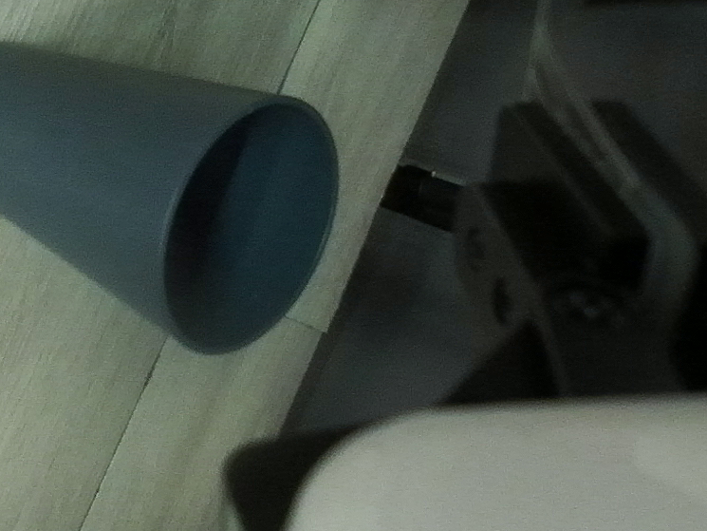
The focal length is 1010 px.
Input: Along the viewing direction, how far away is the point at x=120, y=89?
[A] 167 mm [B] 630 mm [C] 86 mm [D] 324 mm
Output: D
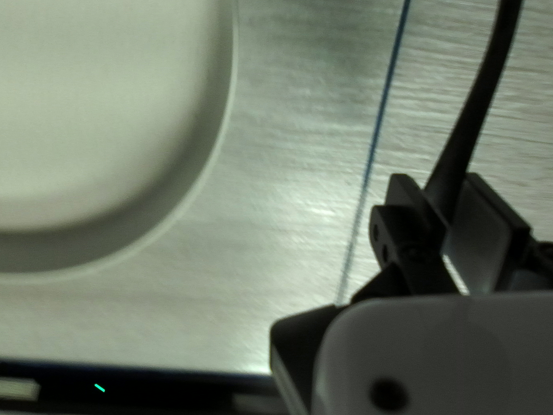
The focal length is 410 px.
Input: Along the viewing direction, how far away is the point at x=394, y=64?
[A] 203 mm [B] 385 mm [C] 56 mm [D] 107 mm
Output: A
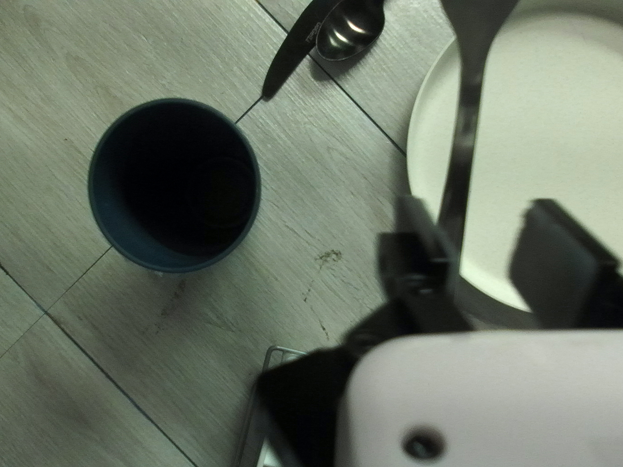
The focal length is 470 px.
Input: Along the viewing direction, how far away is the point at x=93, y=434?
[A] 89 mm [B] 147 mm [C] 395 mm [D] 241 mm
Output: C
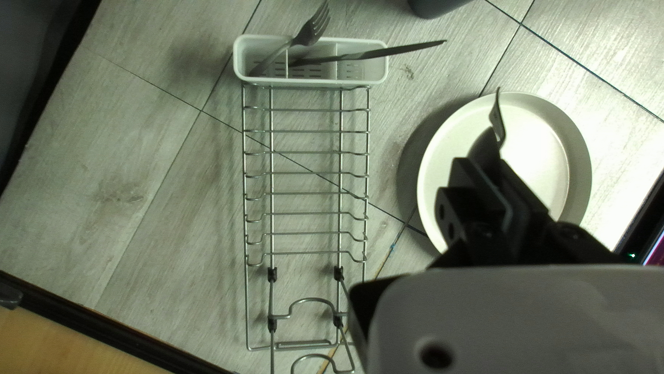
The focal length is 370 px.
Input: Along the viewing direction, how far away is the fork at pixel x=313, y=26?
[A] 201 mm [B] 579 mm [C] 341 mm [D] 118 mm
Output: C
